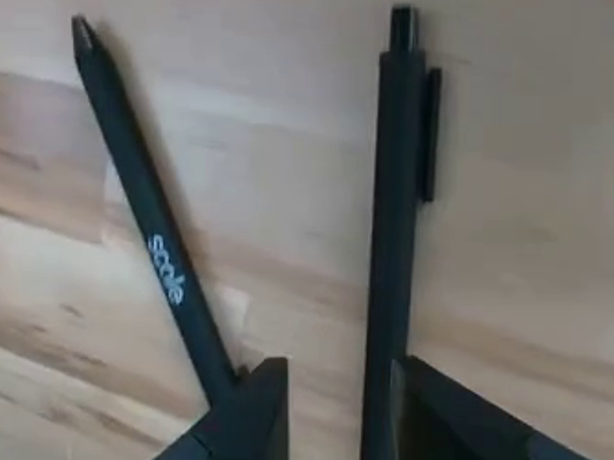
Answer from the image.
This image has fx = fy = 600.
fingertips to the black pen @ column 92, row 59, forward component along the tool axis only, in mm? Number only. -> 72
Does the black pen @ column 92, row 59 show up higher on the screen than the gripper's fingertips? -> yes
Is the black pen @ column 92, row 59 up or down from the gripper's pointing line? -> up
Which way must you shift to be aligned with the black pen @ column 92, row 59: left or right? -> left
